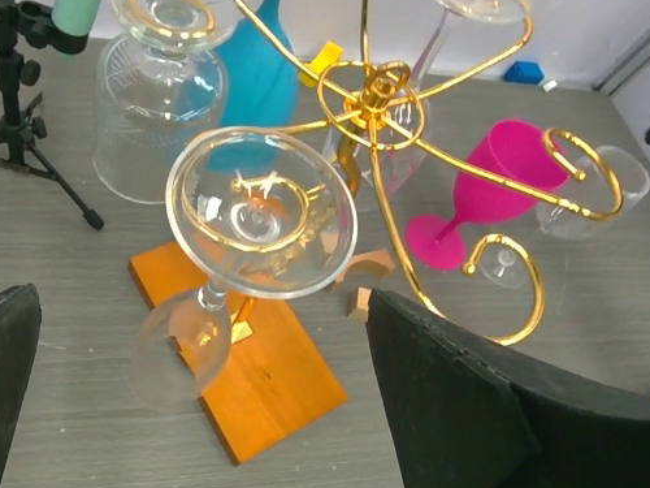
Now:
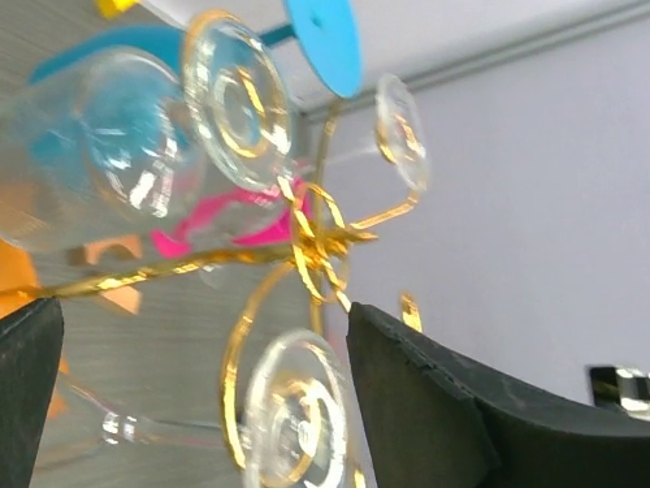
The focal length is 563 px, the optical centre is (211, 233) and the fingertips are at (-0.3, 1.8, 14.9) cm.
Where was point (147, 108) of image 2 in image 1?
[139, 61]
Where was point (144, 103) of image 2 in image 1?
[134, 60]
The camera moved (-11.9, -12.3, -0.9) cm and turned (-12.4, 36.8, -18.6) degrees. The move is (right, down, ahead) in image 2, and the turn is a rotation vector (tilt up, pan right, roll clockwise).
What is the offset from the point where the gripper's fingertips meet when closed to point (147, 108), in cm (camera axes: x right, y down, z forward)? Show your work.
In image 1: (139, 61)
Lens distortion: small
Without the rotation = (139, 61) rotated by (12.4, -36.8, 18.6) degrees = (-238, -277)
Shift in x = -238 - 147 = -385 px
Pixels from centre = -238 - 211 = -449 px
Depth = (focal length * move right - pixels from centre * move ahead) / shift = (563 * (-11.9) - (-449) * (-0.9)) / (-385) = (-6699.7 - 404.1) / (-385) = -7103.8 / (-385) = 18.5 cm
Right of the camera = (x - centre x) * depth / focal length = (147 - 211) * 18.5 / 563 = -2.1 cm
Down from the camera = (y - centre y) * depth / focal length = (108 - 233) * 18.5 / 563 = -4.1 cm
From the fingertips = (right, down, depth) - fingertips = (-2.1, -4.1, 18.5) - (-0.3, 1.8, 14.9) = (-1.8, -5.9, 3.6) cm
Would the fingertips close on that exact spot? no
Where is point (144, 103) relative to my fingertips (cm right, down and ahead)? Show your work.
In image 1: (134, 60)
Lens distortion: small
Without the rotation = (134, 60) rotated by (12.4, -36.8, 18.6) degrees = (-247, -284)
Shift in x = -247 - 144 = -391 px
Pixels from centre = -247 - 211 = -458 px
Depth = (focal length * move right - pixels from centre * move ahead) / shift = (563 * (-11.9) - (-458) * (-0.9)) / (-391) = (-6699.7 - 412.2) / (-391) = -7111.9 / (-391) = 18.2 cm
Right of the camera = (x - centre x) * depth / focal length = (144 - 211) * 18.2 / 563 = -2.2 cm
Down from the camera = (y - centre y) * depth / focal length = (103 - 233) * 18.2 / 563 = -4.2 cm
From the fingertips = (right, down, depth) - fingertips = (-2.2, -4.2, 18.2) - (-0.3, 1.8, 14.9) = (-1.9, -6.0, 3.3) cm
Would the fingertips close on that exact spot? no
